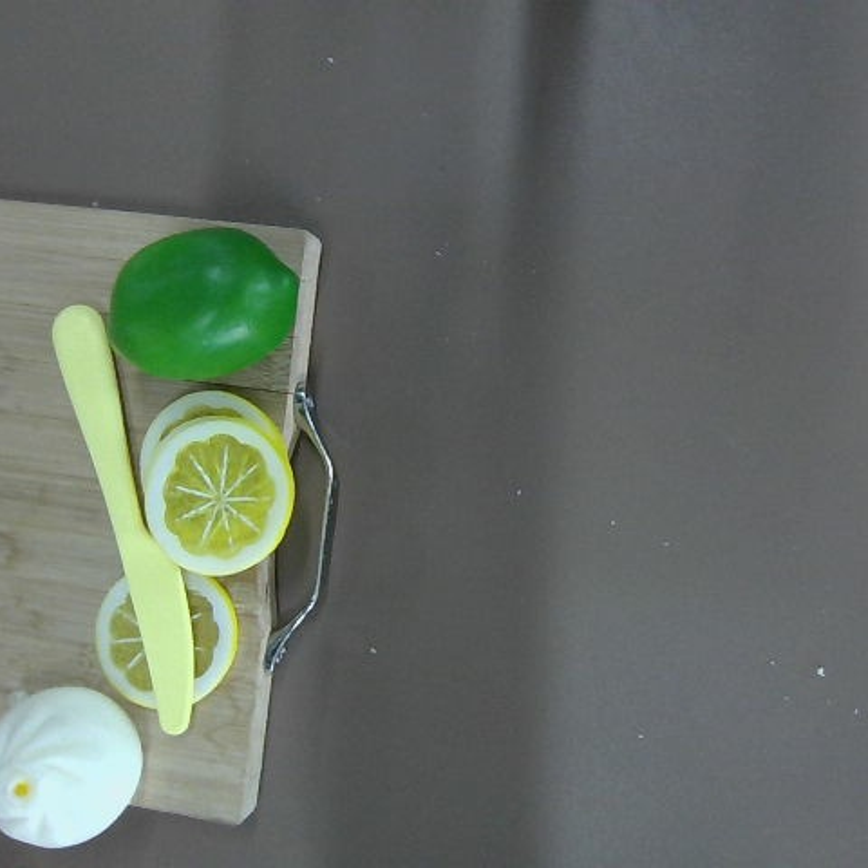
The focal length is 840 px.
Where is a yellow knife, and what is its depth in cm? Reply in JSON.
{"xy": [78, 330], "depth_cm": 33.1}
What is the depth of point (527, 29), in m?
0.34
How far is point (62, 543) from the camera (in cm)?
34.0
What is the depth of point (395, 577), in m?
0.34
